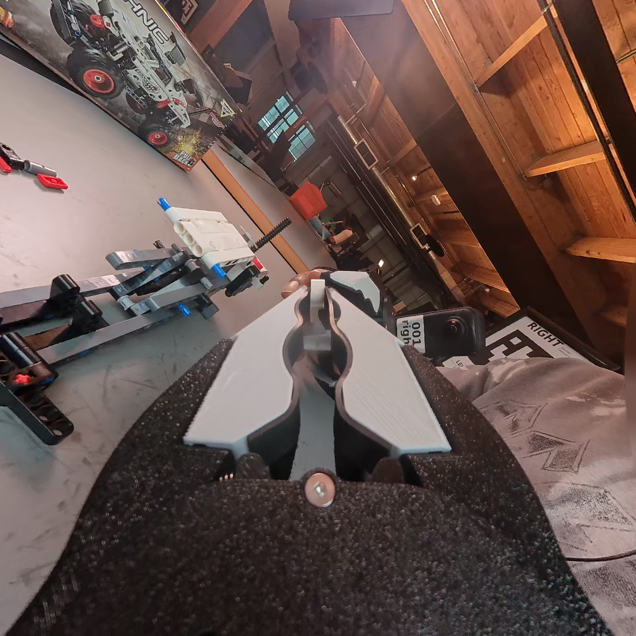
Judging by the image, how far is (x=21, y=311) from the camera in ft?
0.41

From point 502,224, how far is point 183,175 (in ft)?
14.50

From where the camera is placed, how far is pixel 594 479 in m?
0.21

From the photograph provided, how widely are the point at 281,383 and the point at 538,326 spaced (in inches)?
34.52

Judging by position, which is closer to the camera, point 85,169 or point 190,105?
point 85,169

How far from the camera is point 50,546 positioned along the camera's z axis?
0.10 metres

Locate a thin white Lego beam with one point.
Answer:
(316, 309)

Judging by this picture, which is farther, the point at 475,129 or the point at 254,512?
the point at 475,129

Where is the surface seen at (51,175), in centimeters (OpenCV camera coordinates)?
(-19.9, -10.7, 20.0)

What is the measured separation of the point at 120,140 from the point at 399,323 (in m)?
0.42

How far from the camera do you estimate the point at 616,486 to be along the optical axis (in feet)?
0.67

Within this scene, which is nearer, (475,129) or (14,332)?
(14,332)

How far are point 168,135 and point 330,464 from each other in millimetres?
517

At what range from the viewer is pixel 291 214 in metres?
1.32

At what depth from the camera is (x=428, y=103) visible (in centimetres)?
331.6

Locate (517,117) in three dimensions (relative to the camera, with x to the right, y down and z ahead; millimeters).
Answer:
(2438, -2450, 3254)

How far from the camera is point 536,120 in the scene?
310.8cm

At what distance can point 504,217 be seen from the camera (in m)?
3.68
